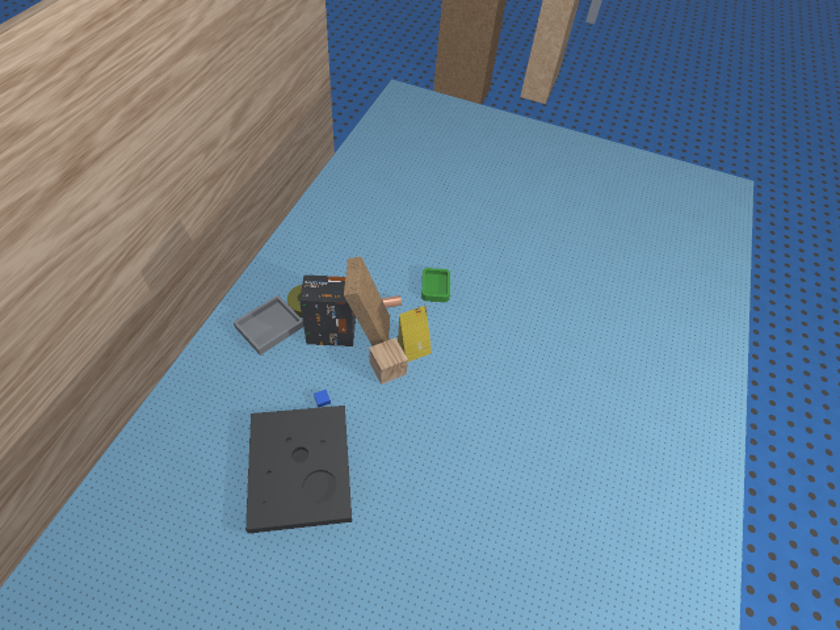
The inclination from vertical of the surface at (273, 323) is 90 degrees.
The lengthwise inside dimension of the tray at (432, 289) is 65 millimetres.
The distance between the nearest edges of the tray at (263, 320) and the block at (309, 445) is 131 millimetres.
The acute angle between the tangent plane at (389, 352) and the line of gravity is 90 degrees.
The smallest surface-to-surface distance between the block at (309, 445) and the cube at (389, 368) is 83 millimetres.
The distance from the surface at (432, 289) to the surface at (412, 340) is 164 millimetres.
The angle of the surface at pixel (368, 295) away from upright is 17 degrees.
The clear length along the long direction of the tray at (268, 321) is 92 millimetres.
